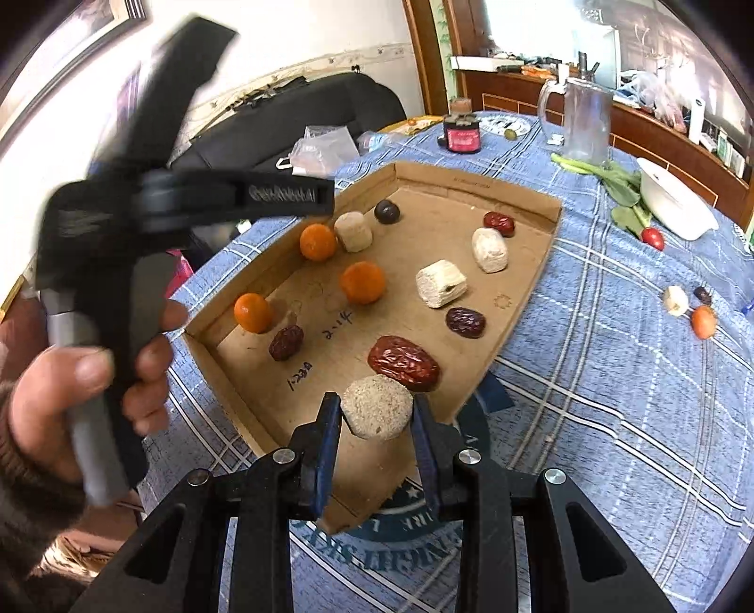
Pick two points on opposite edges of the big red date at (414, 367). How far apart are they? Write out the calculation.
Actual span ~ 4.5 cm
Edge pixels: (372, 346), (440, 380)
Span in pixels = sqrt((440 - 372)**2 + (380 - 346)**2) = 76 px
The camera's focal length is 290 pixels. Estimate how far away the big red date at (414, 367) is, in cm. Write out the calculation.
Distance = focal length * actual span / span in pixels = 290 * 4.5 / 76 = 17.2 cm
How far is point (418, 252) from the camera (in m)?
0.25
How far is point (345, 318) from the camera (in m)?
0.22
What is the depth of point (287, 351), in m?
0.21
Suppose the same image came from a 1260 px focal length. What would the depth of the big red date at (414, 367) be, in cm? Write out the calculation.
Distance = focal length * actual span / span in pixels = 1260 * 4.5 / 76 = 74.6 cm
